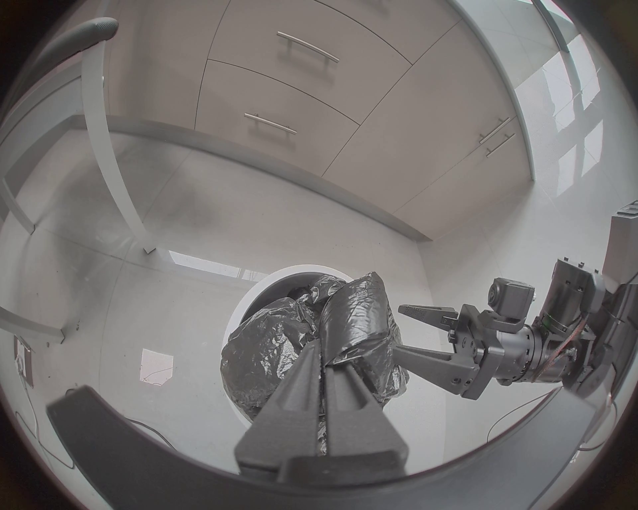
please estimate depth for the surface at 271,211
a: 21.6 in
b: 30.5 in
a
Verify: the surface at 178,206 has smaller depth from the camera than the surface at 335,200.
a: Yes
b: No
a
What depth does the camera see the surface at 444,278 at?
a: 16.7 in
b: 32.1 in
b
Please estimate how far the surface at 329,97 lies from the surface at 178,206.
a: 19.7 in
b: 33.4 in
a
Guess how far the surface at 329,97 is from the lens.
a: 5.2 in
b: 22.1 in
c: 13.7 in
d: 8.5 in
c
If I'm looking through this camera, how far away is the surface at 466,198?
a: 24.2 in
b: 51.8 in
a
